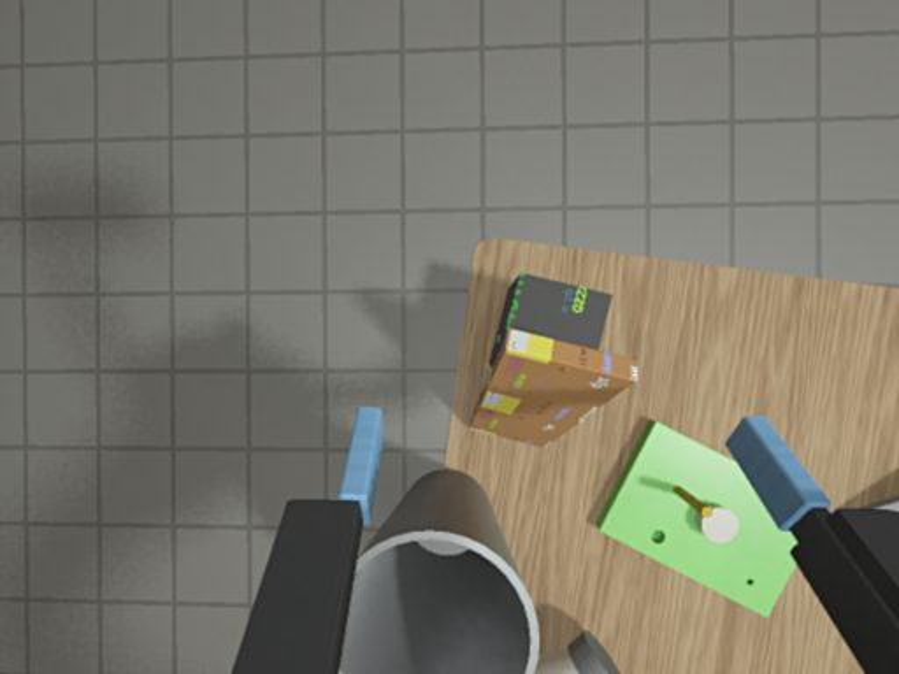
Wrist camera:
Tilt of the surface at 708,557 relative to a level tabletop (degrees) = 0
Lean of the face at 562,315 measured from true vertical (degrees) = 90
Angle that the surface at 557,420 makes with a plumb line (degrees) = 27
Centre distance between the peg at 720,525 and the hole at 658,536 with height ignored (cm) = 3
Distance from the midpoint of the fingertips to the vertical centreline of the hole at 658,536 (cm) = 12
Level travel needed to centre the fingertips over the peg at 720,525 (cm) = 14
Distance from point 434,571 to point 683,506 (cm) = 15
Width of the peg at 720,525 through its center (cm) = 2
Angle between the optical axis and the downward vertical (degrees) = 3
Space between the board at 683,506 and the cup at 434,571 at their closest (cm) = 6
